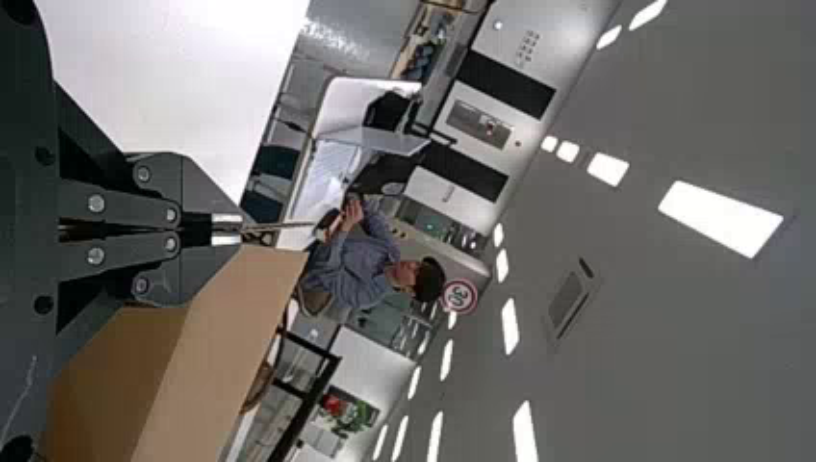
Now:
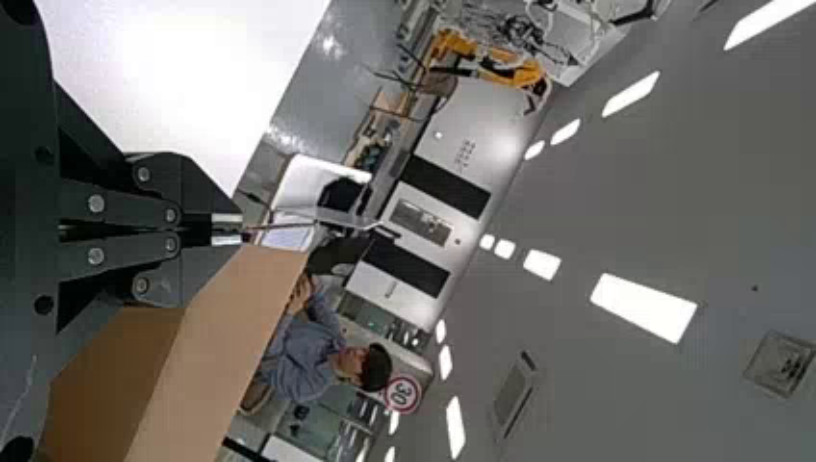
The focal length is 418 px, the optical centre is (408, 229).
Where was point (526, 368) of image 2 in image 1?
[583, 275]
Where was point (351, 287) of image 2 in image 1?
[408, 193]
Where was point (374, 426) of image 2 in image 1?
[434, 321]
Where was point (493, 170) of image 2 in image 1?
[559, 62]
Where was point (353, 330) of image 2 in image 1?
[412, 234]
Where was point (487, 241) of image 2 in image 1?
[550, 143]
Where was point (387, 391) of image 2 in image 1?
[444, 294]
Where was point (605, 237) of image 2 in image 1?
[683, 139]
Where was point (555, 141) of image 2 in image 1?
[634, 25]
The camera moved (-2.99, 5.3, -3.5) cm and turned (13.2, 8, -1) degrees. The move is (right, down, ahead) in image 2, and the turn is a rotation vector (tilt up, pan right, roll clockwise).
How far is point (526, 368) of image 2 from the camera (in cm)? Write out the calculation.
Match in image 1: (583, 275)
Lens distortion: small
Corrected for the turn = (583, 275) rotated by (-13.2, -8, 1) degrees = (523, 375)
Parallax in y = 375 - 368 = 7 px, too small to triangulate
Estimated depth: about 414.6 cm
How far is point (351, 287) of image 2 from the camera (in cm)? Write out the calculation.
Match in image 1: (408, 193)
Lens distortion: small
Corrected for the turn = (408, 193) rotated by (-13.2, -8, 1) degrees = (349, 290)
Parallax in y = 290 - 287 = 3 px, too small to triangulate
Estimated depth: about 1091.9 cm
